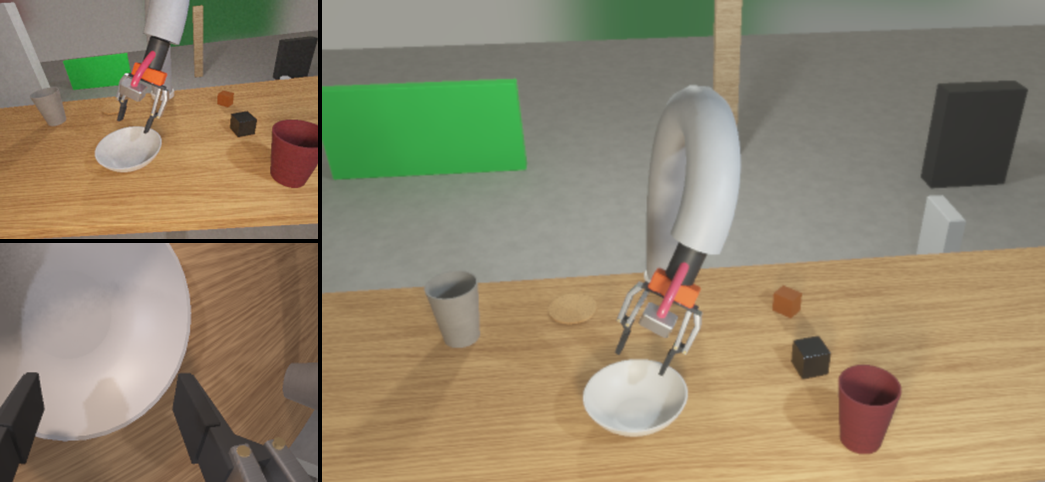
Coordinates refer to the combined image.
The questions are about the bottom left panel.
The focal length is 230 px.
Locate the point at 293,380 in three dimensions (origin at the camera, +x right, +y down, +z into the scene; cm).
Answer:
(21.7, 3.3, 32.8)

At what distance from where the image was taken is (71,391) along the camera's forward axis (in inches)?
5.92

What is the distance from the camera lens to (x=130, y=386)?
163mm

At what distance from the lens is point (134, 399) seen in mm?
157

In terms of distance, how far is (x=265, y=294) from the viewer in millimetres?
287

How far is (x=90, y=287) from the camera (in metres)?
0.16

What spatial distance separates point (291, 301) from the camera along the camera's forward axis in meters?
0.34

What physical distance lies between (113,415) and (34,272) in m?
0.11

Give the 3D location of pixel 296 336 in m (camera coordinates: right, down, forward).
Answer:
(0.248, -0.039, 0.359)

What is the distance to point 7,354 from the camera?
0.12 metres

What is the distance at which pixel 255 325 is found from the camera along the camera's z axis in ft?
0.91

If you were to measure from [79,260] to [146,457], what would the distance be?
7.28 inches

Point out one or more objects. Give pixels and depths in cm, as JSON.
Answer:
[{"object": "bowl", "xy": [68, 310], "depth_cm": 15.0}]
